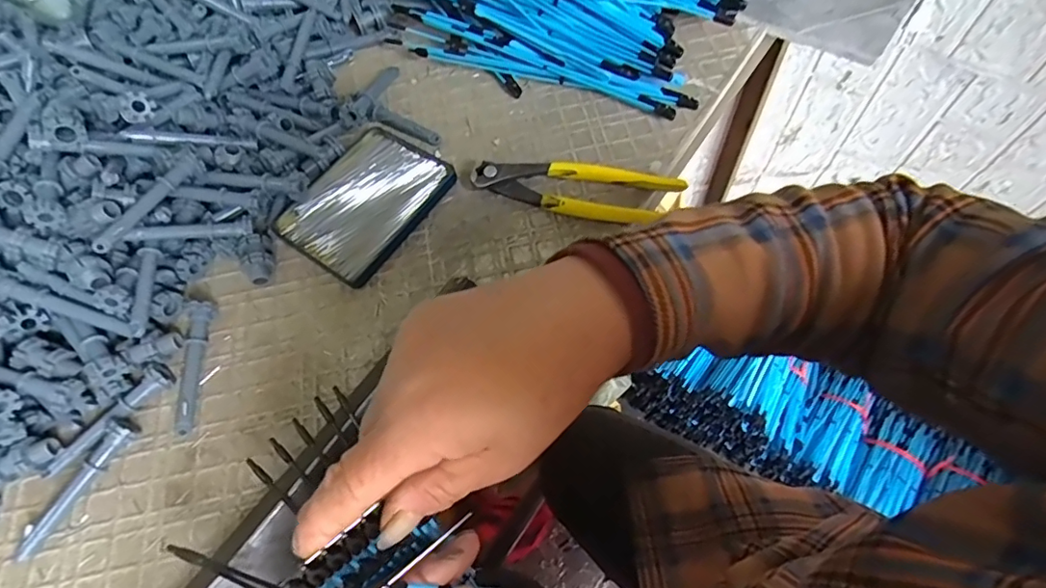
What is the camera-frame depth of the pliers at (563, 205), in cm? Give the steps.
Edges: (469, 179), (663, 212)
True size across the line of sight ≈ 15.5 cm
Size in pixels = √((663 - 469)² + (212 - 179)²) = 197 px
Focal length ≈ 540 px
Depth = focal length × true size / size in pixels = 540 × 15.5 / 197 = 42.5 cm
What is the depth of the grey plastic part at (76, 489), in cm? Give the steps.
Edges: (132, 421), (15, 557)
True size across the line of sight ≈ 11.6 cm
Size in pixels = √((132 - 15)² + (557 - 421)²) = 179 px
Depth = focal length × true size / size in pixels = 540 × 11.6 / 179 = 35.0 cm
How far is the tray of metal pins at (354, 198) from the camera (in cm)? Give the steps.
Edges: (417, 145), (312, 260)
True size across the line of sight ≈ 12.8 cm
Size in pixels = √((417 - 312)² + (260 - 145)²) = 156 px
Depth = focal length × true size / size in pixels = 540 × 12.8 / 156 = 44.3 cm
